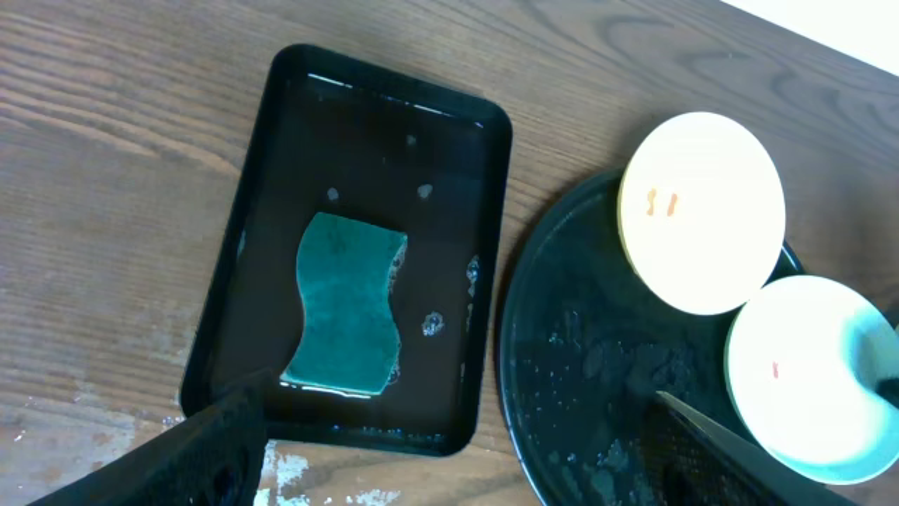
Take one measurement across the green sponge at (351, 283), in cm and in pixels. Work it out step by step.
Real size ~ 12.1 cm
Edges: (337, 393), (359, 222)
Size in pixels = sqrt((359 - 337)**2 + (393 - 222)**2) = 172 px
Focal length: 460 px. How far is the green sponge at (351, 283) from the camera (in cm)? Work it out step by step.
Depth = focal length * real size / size in pixels = 460 * 12.1 / 172 = 32.4 cm
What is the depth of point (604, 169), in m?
0.44
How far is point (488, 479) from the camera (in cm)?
34.6
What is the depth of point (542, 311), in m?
0.38
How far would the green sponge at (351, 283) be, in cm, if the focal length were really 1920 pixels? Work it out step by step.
Depth = focal length * real size / size in pixels = 1920 * 12.1 / 172 = 135.1 cm
